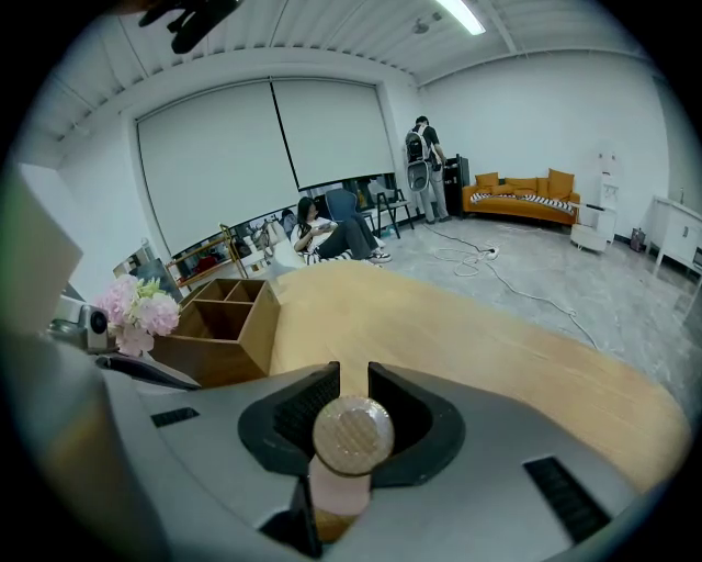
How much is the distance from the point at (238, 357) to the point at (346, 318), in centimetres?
17.4 centimetres.
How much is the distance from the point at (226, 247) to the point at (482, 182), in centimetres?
391.4 centimetres.
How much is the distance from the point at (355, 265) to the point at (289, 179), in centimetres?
198.9 centimetres.
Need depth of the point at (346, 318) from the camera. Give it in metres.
0.283 metres.
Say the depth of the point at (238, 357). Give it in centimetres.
17.0 centimetres.
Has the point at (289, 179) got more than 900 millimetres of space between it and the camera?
Yes.
